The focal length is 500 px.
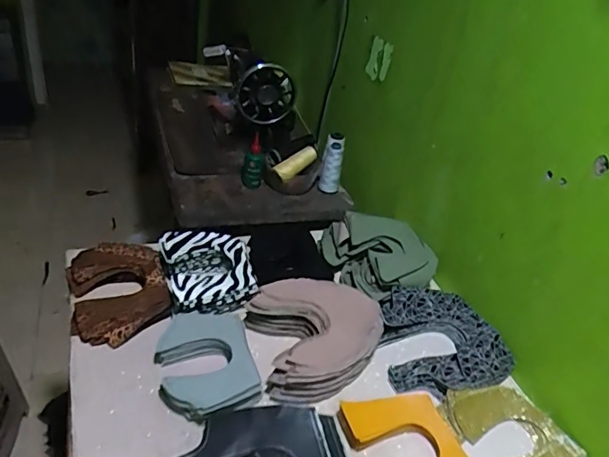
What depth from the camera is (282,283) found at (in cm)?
74.9

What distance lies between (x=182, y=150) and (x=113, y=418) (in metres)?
0.663

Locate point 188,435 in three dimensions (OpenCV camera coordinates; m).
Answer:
(-0.138, 0.245, 0.587)

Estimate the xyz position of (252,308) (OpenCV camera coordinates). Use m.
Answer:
(-0.076, 0.118, 0.729)

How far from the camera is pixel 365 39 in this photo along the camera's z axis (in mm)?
1048

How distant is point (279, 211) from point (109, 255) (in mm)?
353

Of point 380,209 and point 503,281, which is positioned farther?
point 380,209

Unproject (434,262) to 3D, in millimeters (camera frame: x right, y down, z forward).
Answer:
(223, 58, 848)

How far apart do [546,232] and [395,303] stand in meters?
0.244

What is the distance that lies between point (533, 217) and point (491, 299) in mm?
153

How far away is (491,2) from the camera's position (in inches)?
28.47

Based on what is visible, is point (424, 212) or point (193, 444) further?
point (424, 212)

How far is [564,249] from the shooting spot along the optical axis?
0.642 metres

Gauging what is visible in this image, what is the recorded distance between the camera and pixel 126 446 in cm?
57.0

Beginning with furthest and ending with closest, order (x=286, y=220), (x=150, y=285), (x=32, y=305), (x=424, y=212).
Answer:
(x=32, y=305) > (x=286, y=220) > (x=424, y=212) > (x=150, y=285)

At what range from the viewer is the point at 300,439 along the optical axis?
0.570 meters

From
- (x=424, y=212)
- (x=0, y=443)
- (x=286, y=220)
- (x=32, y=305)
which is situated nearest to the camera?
(x=424, y=212)

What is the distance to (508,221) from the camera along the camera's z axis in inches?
28.50

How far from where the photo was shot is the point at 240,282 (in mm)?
750

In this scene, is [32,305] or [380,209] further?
[32,305]

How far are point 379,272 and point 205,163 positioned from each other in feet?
1.658

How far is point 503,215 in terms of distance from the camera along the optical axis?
0.732 meters

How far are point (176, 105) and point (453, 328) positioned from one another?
3.041 ft
